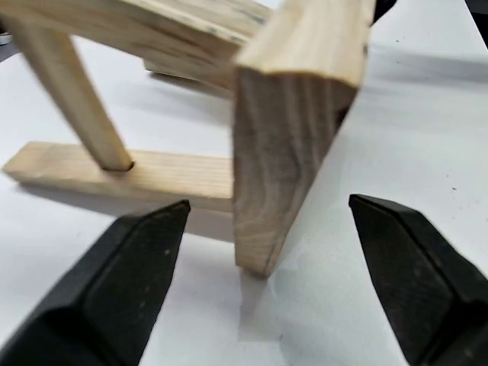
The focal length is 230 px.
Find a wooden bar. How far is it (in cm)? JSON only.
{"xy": [48, 49], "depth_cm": 10.1}
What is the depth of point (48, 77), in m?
0.107
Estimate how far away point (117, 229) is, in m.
0.062
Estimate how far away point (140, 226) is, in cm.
6.5
